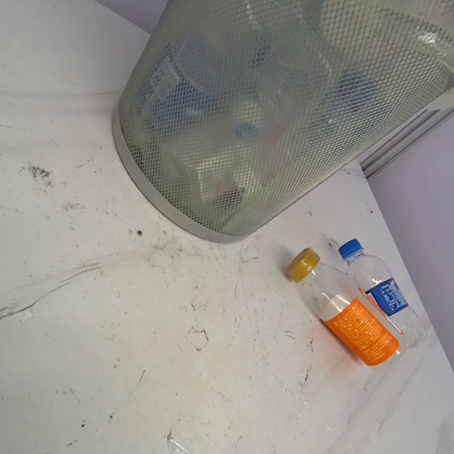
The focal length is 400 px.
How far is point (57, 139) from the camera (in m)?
0.377
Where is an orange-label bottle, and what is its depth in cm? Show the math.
Position in the image: (357, 326)
Edge pixels: (342, 310), (387, 358)
Size in the image = sqrt((387 - 342)^2 + (358 - 310)^2) = 66 px
Physical size ≈ 7.5 cm
Depth = focal length * physical size / size in the image = 400 * 7.5 / 66 = 45.5 cm
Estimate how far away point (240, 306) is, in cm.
42.7
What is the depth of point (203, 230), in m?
0.428
